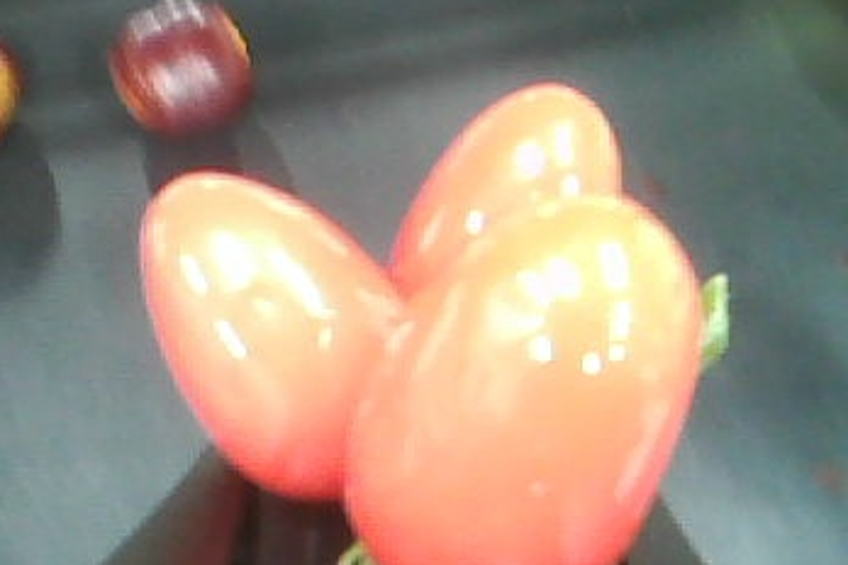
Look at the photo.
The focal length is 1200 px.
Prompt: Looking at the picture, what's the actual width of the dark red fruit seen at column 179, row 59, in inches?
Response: Approx. 2.5 inches.

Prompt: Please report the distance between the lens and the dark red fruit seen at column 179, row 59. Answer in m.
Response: Approx. 0.545 meters.

